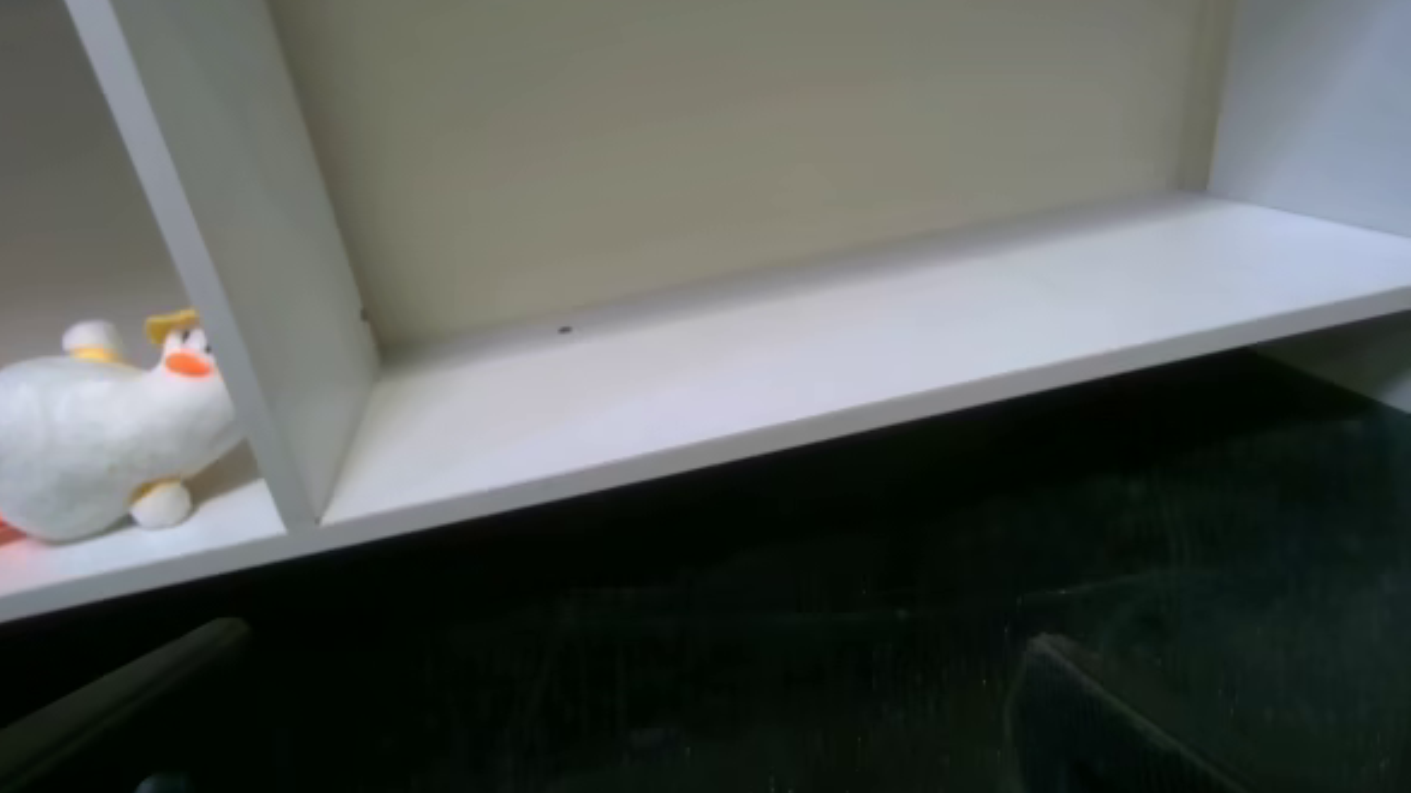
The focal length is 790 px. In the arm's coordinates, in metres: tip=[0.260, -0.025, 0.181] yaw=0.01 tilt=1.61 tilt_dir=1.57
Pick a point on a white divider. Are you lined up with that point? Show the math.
White divider: pixel (236, 248)
Where the gripper would land if lowered vertically: below the image
Offset right in the image ~ -0.147 m
Offset up in the image ~ 0.202 m
Image right, in the arm's axes = (cos(yaw), sin(yaw)) = (cos(0.01), sin(0.01)) = (1.000, 0.010)
Image up, in the arm's axes = (-sin(yaw), cos(yaw)) = (-0.010, 1.000)
Move = offset right * image right + offset up * image up = -0.147 * (1.000, 0.010) + 0.202 * (-0.010, 1.000) = (-0.149, 0.201) m
Goal = tip + move = (0.260, -0.025) + (-0.149, 0.201) = (0.111, 0.176) m
Length of the move = sqrt((-0.149)**2 + 0.201**2) = 0.250 m
Lined up (within 0.02 m)? 0.250 >= 0.02, so no
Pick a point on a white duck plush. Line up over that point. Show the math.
White duck plush: pixel (102, 428)
Where the gripper would land if lowered vertically: below the image
Offset right in the image ~ -0.225 m
Offset up in the image ~ 0.193 m
Image right, in the arm's axes = (cos(yaw), sin(yaw)) = (cos(0.01), sin(0.01)) = (1.000, 0.010)
Image up, in the arm's axes = (-sin(yaw), cos(yaw)) = (-0.010, 1.000)
Move = offset right * image right + offset up * image up = -0.225 * (1.000, 0.010) + 0.193 * (-0.010, 1.000) = (-0.227, 0.191) m
Goal = tip + move = (0.260, -0.025) + (-0.227, 0.191) = (0.033, 0.166) m
Length of the move = sqrt((-0.227)**2 + 0.191**2) = 0.297 m
Lined up before moving (within 0.02 m)? 0.297 >= 0.02, so no
